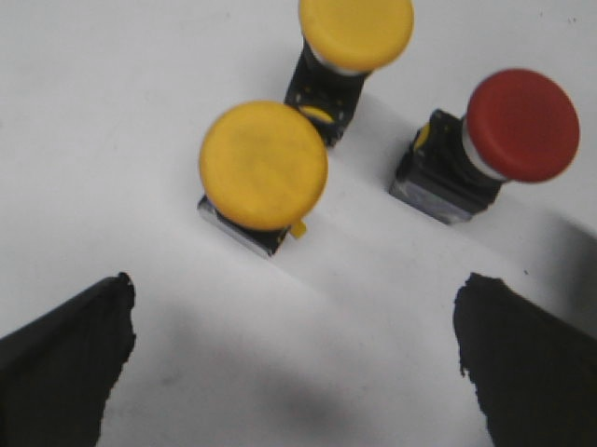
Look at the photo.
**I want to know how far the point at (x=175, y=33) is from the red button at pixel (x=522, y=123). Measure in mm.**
158

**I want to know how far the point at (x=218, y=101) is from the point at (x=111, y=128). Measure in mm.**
49

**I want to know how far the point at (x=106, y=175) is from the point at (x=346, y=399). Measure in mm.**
140

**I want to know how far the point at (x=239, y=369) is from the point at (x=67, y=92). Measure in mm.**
142

